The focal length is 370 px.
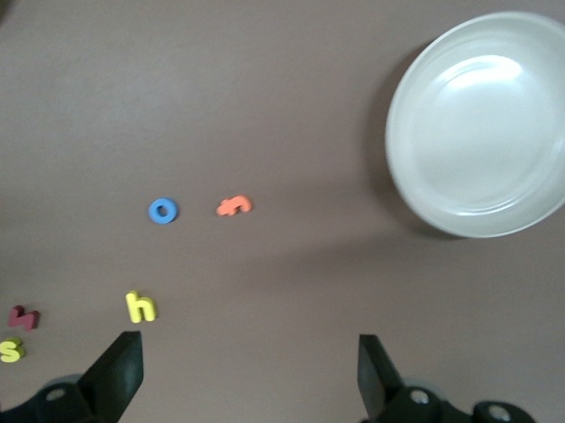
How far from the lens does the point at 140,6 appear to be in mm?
324

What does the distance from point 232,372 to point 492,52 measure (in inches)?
16.19

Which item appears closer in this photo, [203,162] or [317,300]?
[203,162]

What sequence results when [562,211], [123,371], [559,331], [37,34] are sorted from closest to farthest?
[123,371] → [37,34] → [562,211] → [559,331]

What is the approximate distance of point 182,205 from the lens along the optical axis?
36.3 centimetres

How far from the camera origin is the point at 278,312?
1.281ft

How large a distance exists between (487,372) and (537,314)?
3.29 inches

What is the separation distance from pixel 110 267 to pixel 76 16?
23.7 cm

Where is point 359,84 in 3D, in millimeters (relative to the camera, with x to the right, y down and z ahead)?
(72, -119, 344)

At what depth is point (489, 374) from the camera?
0.414 m

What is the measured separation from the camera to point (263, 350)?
15.73 inches

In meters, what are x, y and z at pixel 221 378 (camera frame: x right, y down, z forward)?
(-0.067, 0.184, 0.405)

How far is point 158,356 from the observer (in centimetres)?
39.7

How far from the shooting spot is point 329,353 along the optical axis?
0.403m

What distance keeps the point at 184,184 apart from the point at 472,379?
38.0cm

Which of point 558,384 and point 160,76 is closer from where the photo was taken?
point 160,76

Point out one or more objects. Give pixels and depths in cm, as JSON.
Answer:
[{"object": "beige plate", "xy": [485, 121], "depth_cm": 35.0}]

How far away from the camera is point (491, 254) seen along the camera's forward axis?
0.384 meters
